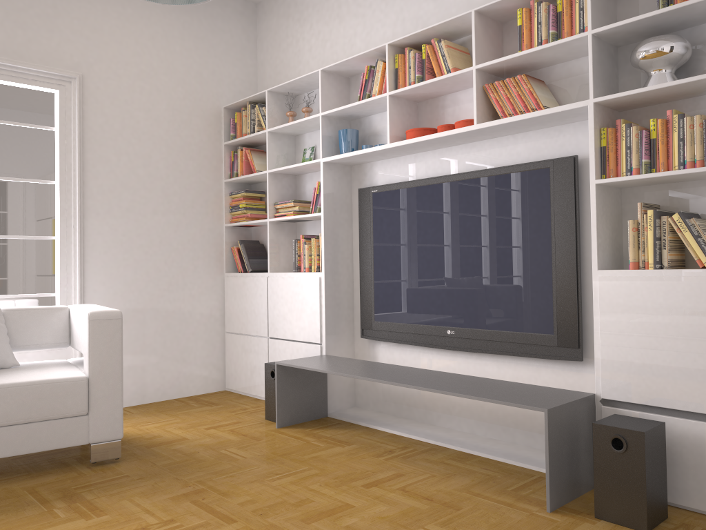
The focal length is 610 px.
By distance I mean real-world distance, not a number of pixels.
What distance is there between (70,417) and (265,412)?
1.38m

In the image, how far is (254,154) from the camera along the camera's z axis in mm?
5174

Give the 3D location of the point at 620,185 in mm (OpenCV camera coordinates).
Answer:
(1304, -323, 2984)

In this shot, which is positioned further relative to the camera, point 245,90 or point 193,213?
point 245,90

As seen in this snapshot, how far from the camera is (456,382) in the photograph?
127 inches

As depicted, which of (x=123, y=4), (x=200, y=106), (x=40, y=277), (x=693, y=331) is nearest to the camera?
(x=693, y=331)

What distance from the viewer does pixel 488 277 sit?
11.7 feet

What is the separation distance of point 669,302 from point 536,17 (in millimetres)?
1594

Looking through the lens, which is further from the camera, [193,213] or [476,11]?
[193,213]

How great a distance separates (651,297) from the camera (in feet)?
8.81

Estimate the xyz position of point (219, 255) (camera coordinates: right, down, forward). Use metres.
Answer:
(-1.16, 0.03, 5.32)

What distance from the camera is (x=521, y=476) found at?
303 cm

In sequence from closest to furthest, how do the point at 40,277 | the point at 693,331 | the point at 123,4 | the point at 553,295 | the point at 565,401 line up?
the point at 693,331 → the point at 565,401 → the point at 553,295 → the point at 40,277 → the point at 123,4

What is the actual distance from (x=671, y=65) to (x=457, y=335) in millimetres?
1846

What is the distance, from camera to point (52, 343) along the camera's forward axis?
3.72m

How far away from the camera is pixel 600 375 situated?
2.87 metres

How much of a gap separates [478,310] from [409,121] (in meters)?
1.32

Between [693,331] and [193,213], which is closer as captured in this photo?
[693,331]

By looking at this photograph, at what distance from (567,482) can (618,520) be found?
0.90 feet

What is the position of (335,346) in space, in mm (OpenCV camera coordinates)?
(-127, 680, 4399)

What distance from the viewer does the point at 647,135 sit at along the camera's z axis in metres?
2.76

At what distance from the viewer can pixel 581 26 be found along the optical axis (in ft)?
9.86

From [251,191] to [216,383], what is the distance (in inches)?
66.0
